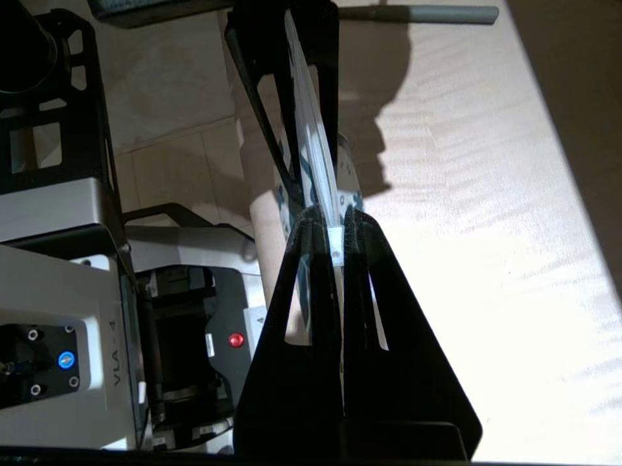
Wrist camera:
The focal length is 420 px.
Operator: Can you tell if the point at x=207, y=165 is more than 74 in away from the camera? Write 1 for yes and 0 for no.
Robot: 0
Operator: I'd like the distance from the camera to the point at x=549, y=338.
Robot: 9.8 in.
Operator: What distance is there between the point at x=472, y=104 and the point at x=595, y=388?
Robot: Just about 7.4 in.
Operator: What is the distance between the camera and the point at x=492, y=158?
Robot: About 10.9 in.
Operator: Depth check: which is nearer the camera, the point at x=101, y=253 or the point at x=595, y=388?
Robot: That's the point at x=595, y=388.
